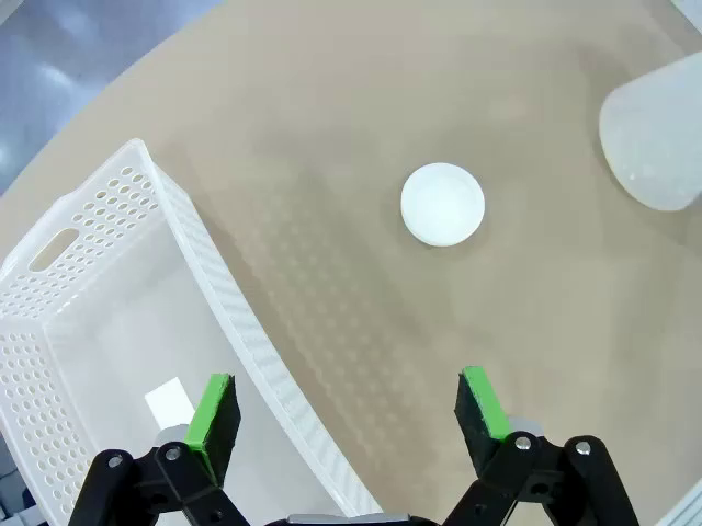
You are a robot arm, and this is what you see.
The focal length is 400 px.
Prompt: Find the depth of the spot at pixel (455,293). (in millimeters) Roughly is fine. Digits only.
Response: 247

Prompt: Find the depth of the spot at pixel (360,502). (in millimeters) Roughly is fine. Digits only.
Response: 199

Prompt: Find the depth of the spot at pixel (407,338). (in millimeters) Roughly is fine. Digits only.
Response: 247

